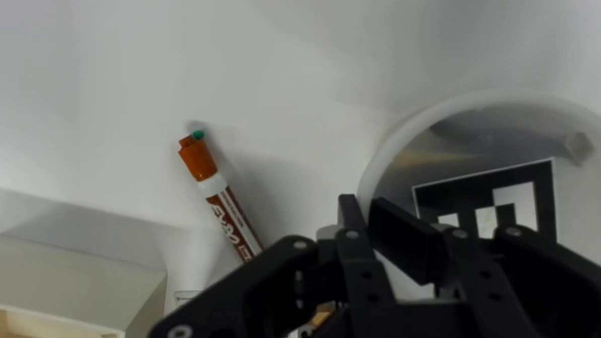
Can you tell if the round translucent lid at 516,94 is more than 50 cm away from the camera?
No

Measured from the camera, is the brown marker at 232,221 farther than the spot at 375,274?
Yes

